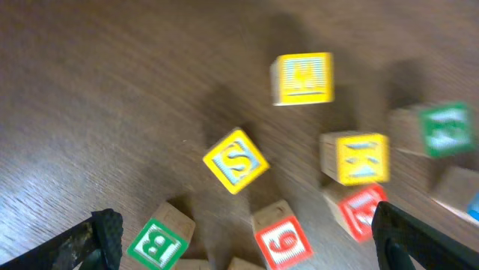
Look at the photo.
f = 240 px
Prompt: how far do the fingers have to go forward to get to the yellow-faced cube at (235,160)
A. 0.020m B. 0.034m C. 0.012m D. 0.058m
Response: D.

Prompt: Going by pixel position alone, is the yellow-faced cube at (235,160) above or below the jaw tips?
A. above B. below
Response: A.

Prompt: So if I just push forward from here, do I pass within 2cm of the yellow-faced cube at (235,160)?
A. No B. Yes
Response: B.

